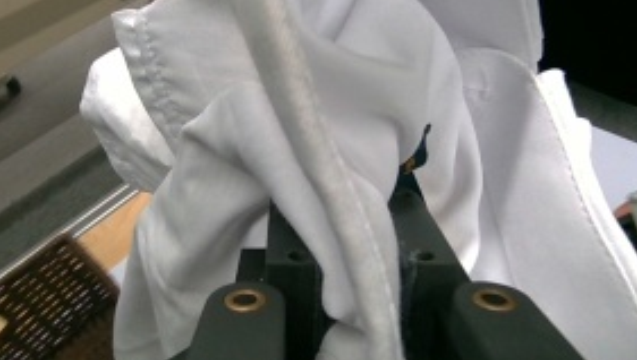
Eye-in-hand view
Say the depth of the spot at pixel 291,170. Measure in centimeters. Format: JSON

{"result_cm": 8.8}

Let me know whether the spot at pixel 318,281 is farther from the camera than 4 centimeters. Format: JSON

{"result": true}

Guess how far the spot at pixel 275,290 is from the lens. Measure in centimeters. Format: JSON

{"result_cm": 7.6}

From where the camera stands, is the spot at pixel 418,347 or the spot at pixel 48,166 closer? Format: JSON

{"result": "spot at pixel 418,347"}

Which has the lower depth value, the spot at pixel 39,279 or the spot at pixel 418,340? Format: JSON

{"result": "spot at pixel 418,340"}

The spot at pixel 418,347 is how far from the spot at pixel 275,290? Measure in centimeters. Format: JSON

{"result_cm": 2.7}

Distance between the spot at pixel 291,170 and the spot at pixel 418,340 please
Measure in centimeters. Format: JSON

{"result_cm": 3.6}

